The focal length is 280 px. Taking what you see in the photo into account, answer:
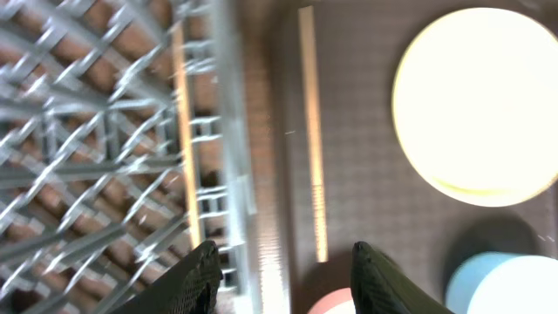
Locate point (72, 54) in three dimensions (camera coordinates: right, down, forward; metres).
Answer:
(-0.177, -0.087, 0.237)

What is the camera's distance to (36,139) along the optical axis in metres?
0.234

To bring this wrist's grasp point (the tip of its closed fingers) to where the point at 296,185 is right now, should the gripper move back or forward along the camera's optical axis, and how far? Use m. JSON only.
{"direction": "forward", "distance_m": 0.169}

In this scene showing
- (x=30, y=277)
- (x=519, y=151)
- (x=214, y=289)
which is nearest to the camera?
(x=214, y=289)

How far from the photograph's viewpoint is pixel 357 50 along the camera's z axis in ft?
0.884

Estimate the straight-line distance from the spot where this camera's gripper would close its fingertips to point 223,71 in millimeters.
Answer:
139

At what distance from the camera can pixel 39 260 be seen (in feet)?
0.772

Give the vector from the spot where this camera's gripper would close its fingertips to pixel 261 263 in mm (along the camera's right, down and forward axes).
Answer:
(-17, 65, 166)

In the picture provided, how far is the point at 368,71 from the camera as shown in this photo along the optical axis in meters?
0.270

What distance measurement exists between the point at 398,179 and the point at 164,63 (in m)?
0.239

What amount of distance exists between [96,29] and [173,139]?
0.113 metres

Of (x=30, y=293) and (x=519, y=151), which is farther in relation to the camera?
(x=519, y=151)

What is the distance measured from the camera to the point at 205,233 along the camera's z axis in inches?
9.78

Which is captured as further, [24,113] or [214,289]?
[24,113]

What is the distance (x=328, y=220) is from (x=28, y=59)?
28.9 centimetres

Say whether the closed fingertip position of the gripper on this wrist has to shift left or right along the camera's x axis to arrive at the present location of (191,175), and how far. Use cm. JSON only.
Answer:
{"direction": "left", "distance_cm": 7.6}

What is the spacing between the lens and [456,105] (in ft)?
0.905

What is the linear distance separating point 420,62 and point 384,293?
25.8 centimetres

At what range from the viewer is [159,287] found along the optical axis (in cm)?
6.3

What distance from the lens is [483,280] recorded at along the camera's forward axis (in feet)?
0.831

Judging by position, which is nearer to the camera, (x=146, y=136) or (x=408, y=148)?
(x=146, y=136)

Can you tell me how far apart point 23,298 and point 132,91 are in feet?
0.657

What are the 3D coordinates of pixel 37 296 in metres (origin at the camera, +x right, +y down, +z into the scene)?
(-0.208, 0.119, 0.240)

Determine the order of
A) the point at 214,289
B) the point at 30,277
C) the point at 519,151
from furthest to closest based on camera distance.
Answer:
the point at 519,151
the point at 30,277
the point at 214,289

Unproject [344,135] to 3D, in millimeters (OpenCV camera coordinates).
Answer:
(60, -21, 269)

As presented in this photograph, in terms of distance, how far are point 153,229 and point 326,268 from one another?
162 mm

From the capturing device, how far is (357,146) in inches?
10.63
